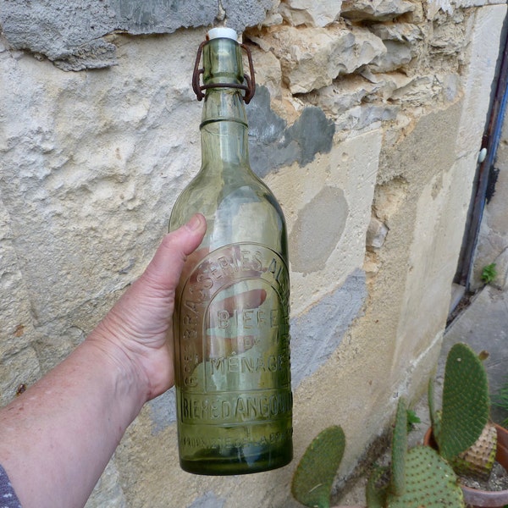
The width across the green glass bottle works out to 3.0 inches.
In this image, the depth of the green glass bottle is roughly 20.5 inches.
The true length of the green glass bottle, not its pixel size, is 12.0 inches.
